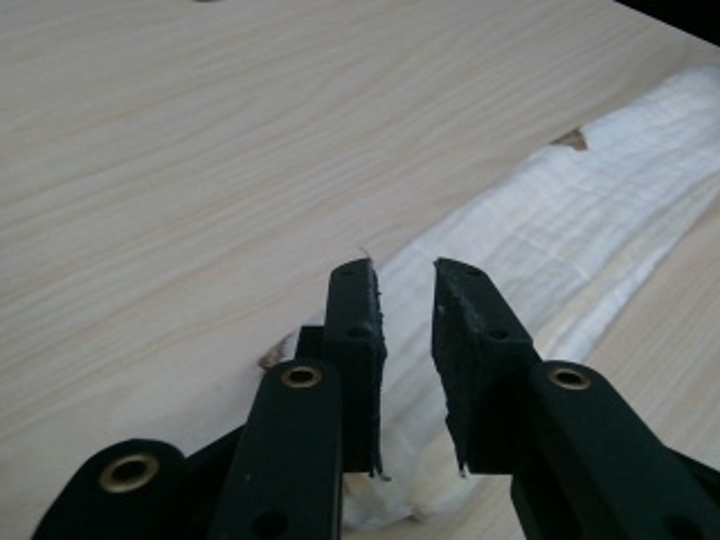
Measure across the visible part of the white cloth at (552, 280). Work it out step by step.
Actual size ≈ 7.3 cm
Endpoints: (466, 204), (604, 326)
Size in pixels = √((604 − 466)² + (326 − 204)²) = 184 px
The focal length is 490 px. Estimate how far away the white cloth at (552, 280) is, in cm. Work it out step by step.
Distance from the camera = focal length × actual size / size in pixels = 490 × 7.3 / 184 = 19.4 cm
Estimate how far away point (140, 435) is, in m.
0.155
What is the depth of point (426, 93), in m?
0.283
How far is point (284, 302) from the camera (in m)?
0.189
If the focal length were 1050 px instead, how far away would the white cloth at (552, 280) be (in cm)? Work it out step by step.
Distance from the camera = focal length × actual size / size in pixels = 1050 × 7.3 / 184 = 41.7 cm
